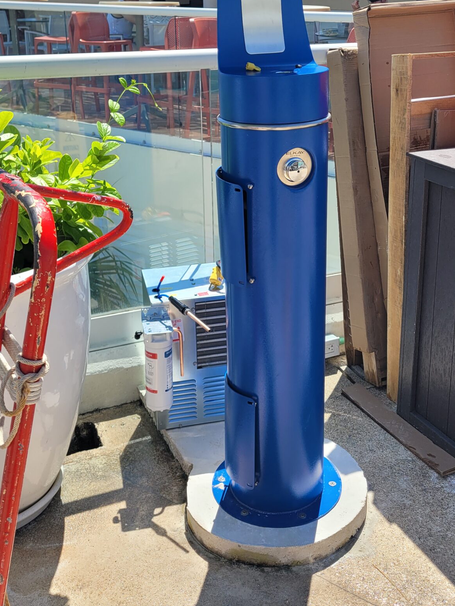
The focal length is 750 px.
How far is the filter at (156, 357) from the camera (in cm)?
226.0
